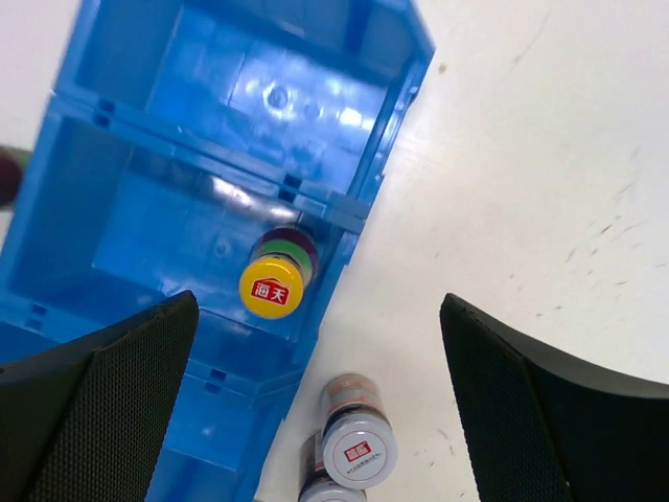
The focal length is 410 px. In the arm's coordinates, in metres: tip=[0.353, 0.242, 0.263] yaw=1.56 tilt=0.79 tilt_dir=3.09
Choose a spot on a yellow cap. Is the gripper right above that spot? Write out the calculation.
Yellow cap: pixel (270, 284)
Where the gripper would land: (318, 258)
Error right in the image: about -0.024 m
Error up in the image: about -0.004 m
Image right, in the arm's axes = (cos(yaw), sin(yaw)) = (cos(1.56), sin(1.56)) = (0.011, 1.000)
Image up, in the arm's axes = (-sin(yaw), cos(yaw)) = (-1.000, 0.011)
Move = error right * image right + error up * image up = -0.024 * (0.011, 1.000) + (-0.004) * (-1.000, 0.011) = (0.004, -0.024) m
Goal = tip + move = (0.353, 0.242) + (0.004, -0.024) = (0.357, 0.218) m
Length of the move = sqrt(0.004^2 + (-0.024)^2) = 0.024 m
Lined up (within 0.02 m)? 0.024 >= 0.02, so no
